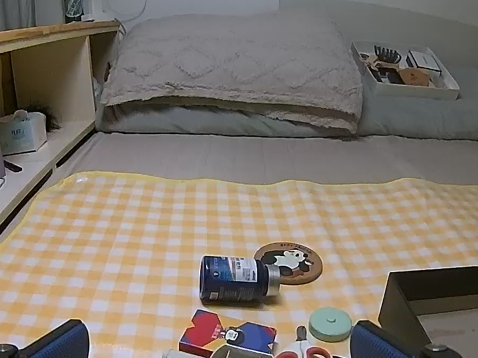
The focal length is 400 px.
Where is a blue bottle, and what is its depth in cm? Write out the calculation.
Pixel: (237, 280)
Edges: (199, 279), (279, 283)
Span in the image = sqrt((279 - 199)^2 + (283 - 279)^2) = 80 px
Actual span: about 9.5 cm
Distance from the camera = focal length * actual span / span in the image = 400 * 9.5 / 80 = 47.5 cm
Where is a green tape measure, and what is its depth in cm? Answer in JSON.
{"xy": [331, 324], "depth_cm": 42.7}
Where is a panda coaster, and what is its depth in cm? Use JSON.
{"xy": [290, 263], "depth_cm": 54.7}
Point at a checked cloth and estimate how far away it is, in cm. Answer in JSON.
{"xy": [168, 226], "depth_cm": 62.9}
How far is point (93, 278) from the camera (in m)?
0.489
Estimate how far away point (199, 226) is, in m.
0.638
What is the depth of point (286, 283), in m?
0.516
